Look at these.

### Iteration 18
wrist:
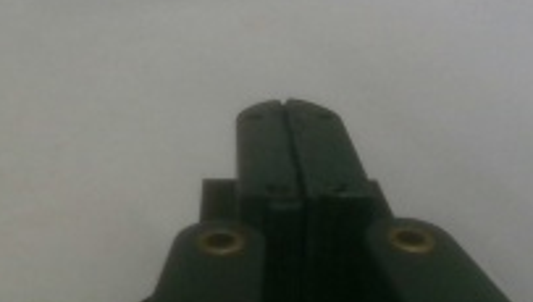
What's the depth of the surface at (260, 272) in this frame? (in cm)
about 6.7 centimeters

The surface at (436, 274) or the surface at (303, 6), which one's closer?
the surface at (436, 274)

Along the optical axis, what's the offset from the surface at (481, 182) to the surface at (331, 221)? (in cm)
about -10.3 centimeters


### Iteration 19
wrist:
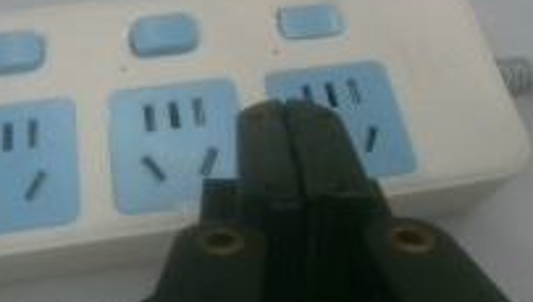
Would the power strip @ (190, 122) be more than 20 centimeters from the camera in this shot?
no

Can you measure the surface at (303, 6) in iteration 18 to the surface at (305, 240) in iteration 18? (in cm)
about 14.7 centimeters

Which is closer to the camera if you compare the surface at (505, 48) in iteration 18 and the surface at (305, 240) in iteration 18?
the surface at (305, 240) in iteration 18

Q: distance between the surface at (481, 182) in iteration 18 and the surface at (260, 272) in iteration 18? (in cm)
about 13.4 centimeters

